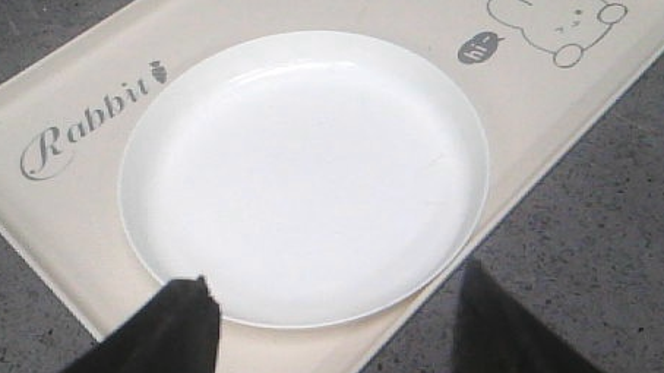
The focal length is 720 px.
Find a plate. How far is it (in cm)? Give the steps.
Location: (307, 170)
Opposite edges: (120, 179), (489, 179)
Size in pixels = 489 − 120 = 369 px
True size ≈ 18.2 cm
Depth = focal length × true size / size in pixels = 720 × 18.2 / 369 = 35.5 cm
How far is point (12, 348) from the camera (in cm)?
32.7
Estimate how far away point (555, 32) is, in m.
0.429
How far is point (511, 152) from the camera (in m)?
0.376
